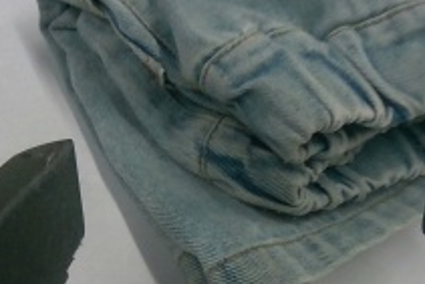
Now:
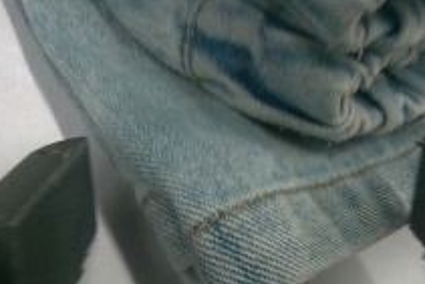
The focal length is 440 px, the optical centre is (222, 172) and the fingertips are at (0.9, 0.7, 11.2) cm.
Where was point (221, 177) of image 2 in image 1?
[225, 239]
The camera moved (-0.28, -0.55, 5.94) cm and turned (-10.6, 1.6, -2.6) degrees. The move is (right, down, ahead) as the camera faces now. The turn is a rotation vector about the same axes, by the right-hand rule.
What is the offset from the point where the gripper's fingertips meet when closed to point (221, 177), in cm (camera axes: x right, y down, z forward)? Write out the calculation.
In image 1: (225, 239)
Lens distortion: small
Without the rotation = (225, 239) rotated by (10.6, -1.6, 2.6) degrees = (212, 157)
Shift in y = 157 - 177 = -20 px
Pixels from centre = 157 - 172 = -15 px
Depth = (focal length * move down - pixels from centre * move ahead) / shift = (440 * (-0.55) - (-15) * 5.94) / (-20) = (-242 - (-89.1)) / (-20) = -152.9 / (-20) = 7.6 cm
Right of the camera = (x - centre x) * depth / focal length = (221 - 222) * 7.6 / 440 = 0.0 cm
Down from the camera = (y - centre y) * depth / focal length = (177 - 172) * 7.6 / 440 = 0.1 cm
Offset = (right, down, depth) - fingertips = (0.0, 0.1, 7.6) - (0.9, 0.7, 11.2) = (-0.9, -0.6, -3.6) cm
Between the fingers? maybe
